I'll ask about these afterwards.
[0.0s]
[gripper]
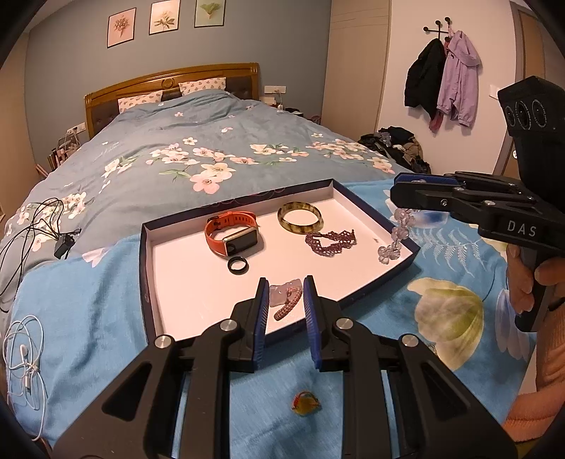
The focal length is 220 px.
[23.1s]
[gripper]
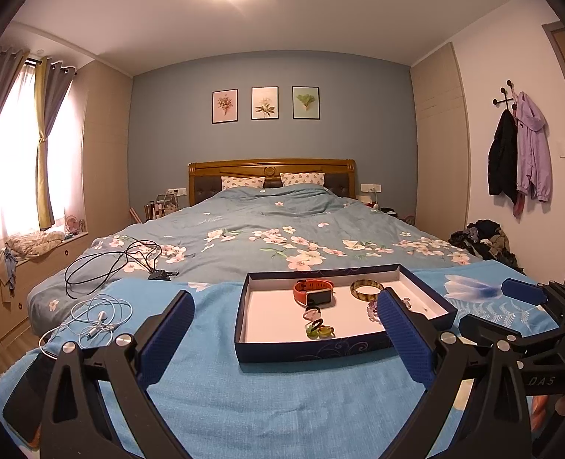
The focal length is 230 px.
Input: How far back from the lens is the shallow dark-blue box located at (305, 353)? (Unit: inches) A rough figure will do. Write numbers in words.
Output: nine inches
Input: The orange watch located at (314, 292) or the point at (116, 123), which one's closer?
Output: the orange watch located at (314, 292)
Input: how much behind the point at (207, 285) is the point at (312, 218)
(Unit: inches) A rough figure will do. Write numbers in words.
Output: forty-two inches
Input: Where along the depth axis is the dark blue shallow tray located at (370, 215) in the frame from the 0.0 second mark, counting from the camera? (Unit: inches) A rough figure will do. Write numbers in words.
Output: twelve inches
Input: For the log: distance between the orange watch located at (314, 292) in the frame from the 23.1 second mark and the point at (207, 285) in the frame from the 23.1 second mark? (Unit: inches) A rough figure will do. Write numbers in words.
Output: eight inches
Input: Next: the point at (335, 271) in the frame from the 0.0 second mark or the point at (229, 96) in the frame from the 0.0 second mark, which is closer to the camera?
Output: the point at (335, 271) in the frame from the 0.0 second mark
